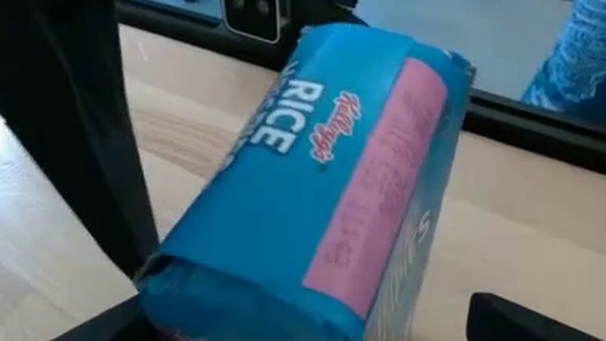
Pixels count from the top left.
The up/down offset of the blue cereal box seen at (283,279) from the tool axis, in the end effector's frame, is 0.9 inches up.
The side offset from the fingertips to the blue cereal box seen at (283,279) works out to 0.3 inches to the left.
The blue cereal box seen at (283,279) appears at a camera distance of 2.8 inches.
